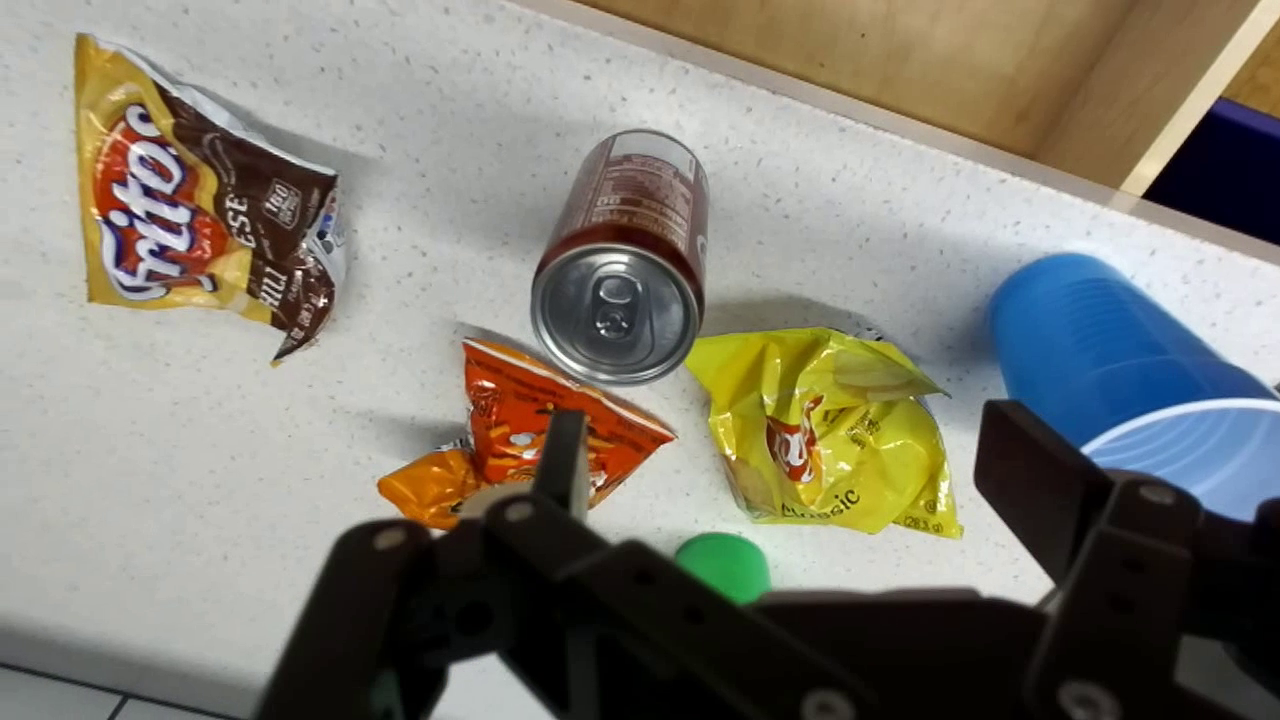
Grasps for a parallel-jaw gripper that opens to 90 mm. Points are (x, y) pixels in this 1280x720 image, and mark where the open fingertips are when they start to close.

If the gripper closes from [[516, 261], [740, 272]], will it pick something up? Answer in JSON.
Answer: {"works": true}

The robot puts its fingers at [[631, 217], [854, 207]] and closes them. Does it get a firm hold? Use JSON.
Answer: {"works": false, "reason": "finger_hits_object"}

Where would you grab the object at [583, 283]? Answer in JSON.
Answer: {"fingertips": [[516, 246], [733, 295]]}

